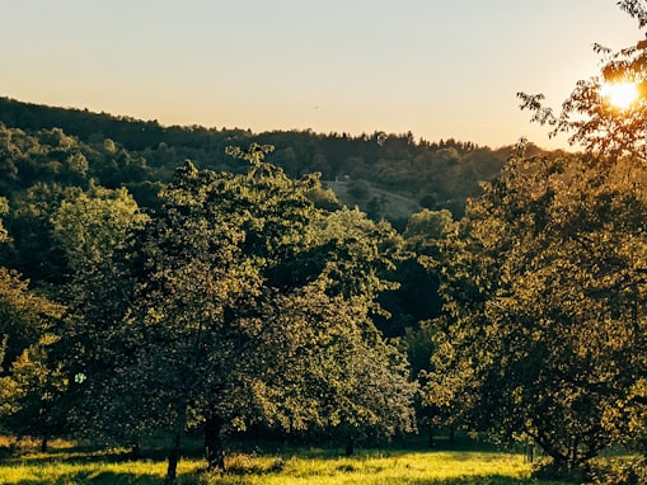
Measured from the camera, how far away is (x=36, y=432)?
38.7m

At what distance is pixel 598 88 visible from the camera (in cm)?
1873

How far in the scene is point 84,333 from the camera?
26312 millimetres

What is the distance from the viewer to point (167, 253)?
23820 millimetres

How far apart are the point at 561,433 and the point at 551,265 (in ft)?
17.8

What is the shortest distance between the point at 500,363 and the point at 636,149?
721 centimetres

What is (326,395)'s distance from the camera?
83.7 ft

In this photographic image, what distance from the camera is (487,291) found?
959 inches

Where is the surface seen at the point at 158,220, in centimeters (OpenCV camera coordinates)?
(-655, -83, 2722)

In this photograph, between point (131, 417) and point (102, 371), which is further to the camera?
point (102, 371)

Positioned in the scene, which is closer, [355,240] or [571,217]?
[571,217]

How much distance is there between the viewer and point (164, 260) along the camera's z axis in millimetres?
22824

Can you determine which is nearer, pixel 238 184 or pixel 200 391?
pixel 200 391

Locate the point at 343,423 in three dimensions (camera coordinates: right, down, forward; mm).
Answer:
(1297, 11453, 41671)

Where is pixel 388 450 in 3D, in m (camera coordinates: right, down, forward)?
(5.18, 16.61, 52.42)

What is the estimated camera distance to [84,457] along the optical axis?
3500 cm

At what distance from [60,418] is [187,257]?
19867 millimetres

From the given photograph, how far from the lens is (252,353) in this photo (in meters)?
21.5

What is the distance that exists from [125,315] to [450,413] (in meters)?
11.8

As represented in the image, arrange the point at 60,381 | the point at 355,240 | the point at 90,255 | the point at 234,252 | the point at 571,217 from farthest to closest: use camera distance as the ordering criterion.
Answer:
the point at 90,255 > the point at 60,381 > the point at 355,240 > the point at 234,252 > the point at 571,217

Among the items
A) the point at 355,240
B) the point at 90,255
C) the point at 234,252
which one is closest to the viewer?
the point at 234,252

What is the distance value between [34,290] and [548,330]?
6938 cm

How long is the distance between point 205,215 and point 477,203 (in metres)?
10.6
